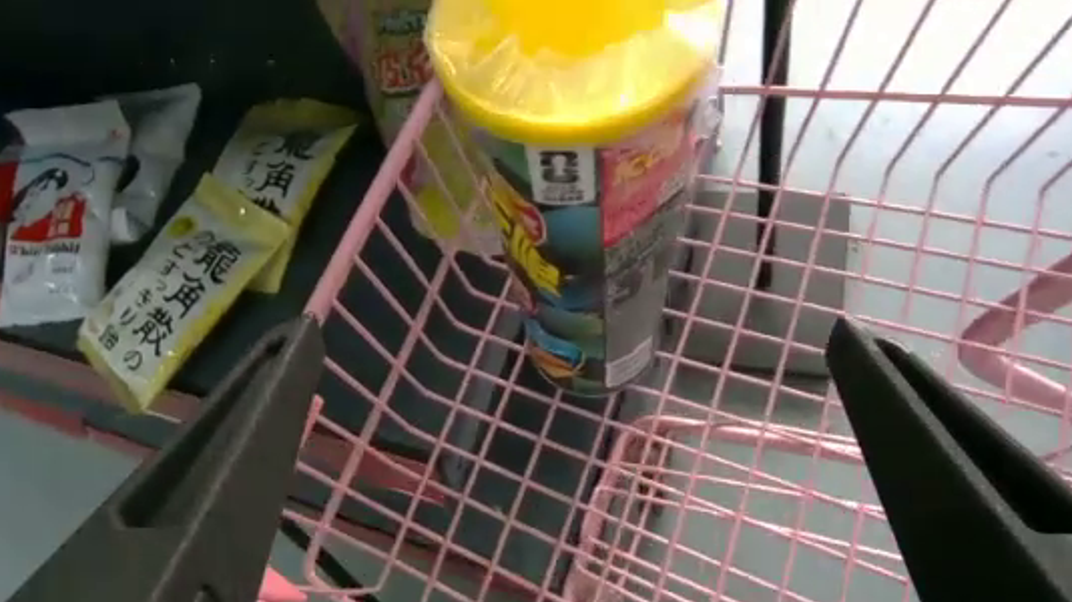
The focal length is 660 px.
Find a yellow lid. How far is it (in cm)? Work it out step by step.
Location: (567, 69)
Edge pixels: (436, 71), (705, 71)
Size in the image = 705 - 436 = 269 px
True size ~ 6.1 cm
Distance = focal length * true size / size in the image = 660 * 6.1 / 269 = 15.0 cm
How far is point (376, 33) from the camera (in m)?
0.413
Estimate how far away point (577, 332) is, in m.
0.258
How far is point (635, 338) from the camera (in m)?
0.275
